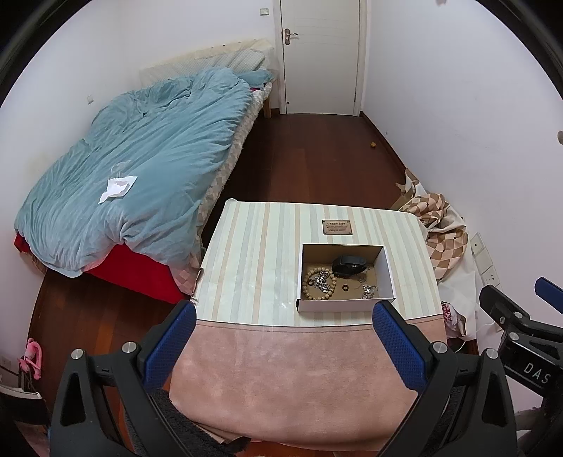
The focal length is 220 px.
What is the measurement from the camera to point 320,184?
1.35 metres

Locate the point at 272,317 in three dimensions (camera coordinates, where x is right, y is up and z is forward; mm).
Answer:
(-21, -155, 407)

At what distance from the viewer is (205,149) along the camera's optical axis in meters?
0.63

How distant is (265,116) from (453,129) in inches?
75.91

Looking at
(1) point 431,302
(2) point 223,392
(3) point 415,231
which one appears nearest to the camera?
(2) point 223,392

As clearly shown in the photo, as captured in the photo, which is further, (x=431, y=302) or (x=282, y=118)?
(x=282, y=118)

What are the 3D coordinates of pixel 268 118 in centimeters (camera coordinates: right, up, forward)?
(-15.9, 132.0, 211.6)

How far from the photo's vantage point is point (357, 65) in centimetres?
164.8

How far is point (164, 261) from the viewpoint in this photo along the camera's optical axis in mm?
469

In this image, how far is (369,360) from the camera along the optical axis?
0.34m

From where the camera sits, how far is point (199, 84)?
1.32 metres

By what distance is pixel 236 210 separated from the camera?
592 mm

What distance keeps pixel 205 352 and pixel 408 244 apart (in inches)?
21.31

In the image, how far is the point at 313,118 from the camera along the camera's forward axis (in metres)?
2.09

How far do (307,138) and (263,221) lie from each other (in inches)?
58.61

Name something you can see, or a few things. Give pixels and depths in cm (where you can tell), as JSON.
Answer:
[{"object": "blue duvet", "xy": [141, 169], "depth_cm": 48.2}, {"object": "striped table", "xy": [253, 253], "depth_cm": 50.3}, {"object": "small brown plaque", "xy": [336, 226], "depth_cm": 54.1}, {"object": "wooden bead bracelet", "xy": [318, 283]}, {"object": "small dark ring", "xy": [345, 288]}, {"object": "open white cardboard box", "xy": [343, 305], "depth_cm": 37.0}]

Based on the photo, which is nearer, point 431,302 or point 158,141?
point 431,302

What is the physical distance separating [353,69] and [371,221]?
2.16 meters
